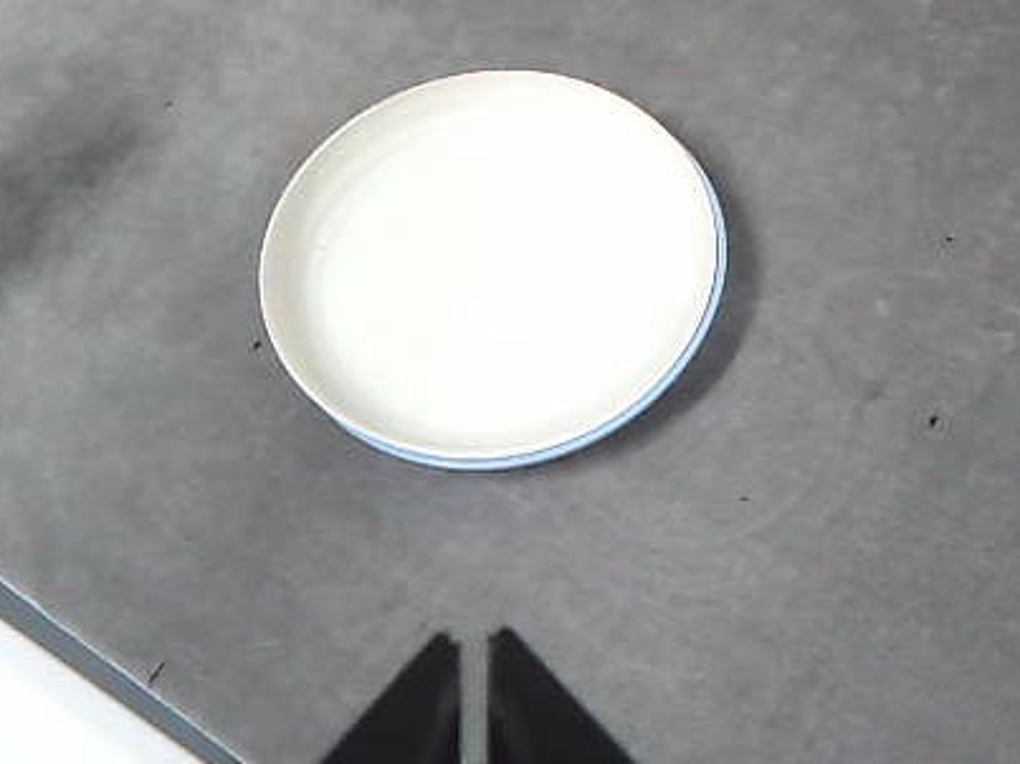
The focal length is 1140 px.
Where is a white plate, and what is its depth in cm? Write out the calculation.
Location: (497, 259)
Edges: (259, 270), (725, 270)
Size in pixels = 725 - 259 = 466 px
True size: about 21.0 cm
Distance = focal length * true size / size in pixels = 1140 * 21.0 / 466 = 51.4 cm
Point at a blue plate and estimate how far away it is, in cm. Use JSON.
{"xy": [704, 309], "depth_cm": 46.7}
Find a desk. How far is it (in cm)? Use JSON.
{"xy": [955, 555], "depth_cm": 41.9}
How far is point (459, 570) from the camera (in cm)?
46.1
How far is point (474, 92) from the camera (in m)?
0.553
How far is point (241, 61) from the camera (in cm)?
62.7
